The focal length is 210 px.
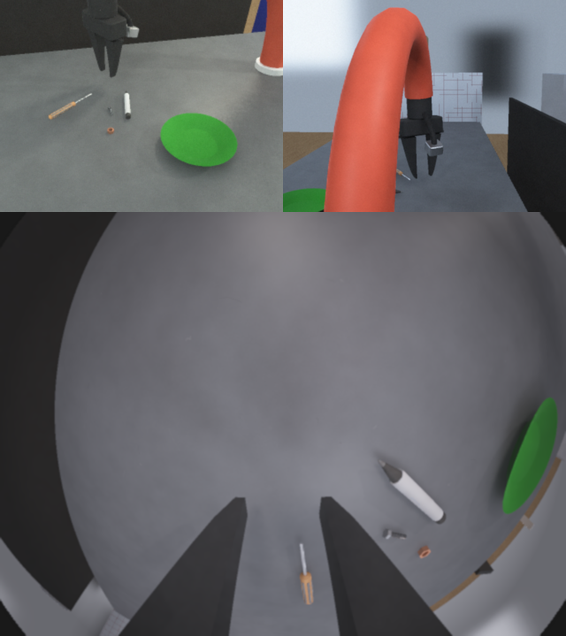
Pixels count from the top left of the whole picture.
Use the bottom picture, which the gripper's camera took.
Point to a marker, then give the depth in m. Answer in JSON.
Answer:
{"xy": [413, 492], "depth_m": 0.122}

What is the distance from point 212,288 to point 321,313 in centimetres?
6.6

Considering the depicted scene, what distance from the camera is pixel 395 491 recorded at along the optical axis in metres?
0.136

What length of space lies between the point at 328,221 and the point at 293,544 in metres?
0.238

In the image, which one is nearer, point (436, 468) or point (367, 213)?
point (367, 213)

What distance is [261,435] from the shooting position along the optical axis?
0.125 metres

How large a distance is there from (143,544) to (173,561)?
0.040 m

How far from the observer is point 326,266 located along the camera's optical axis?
9.3cm

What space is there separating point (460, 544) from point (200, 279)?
37.6cm

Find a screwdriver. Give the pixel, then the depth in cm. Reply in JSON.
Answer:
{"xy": [306, 580], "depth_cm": 15.6}

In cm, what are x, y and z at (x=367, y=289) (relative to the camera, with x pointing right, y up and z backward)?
(4.9, 7.9, -9.6)

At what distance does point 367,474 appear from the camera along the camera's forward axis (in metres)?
0.131

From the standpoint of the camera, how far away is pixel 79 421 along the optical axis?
0.127m

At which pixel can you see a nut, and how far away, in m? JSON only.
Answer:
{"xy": [423, 551], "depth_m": 0.153}

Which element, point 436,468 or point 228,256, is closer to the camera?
point 228,256

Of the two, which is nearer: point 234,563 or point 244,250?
point 234,563

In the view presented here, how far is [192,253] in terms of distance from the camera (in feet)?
0.296

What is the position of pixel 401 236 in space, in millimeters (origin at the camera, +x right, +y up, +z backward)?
(79, 125, -80)

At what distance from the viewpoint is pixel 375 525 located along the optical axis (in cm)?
14.6

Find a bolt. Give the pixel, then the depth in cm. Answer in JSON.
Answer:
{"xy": [393, 534], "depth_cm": 14.4}

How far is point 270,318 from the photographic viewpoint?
104 millimetres
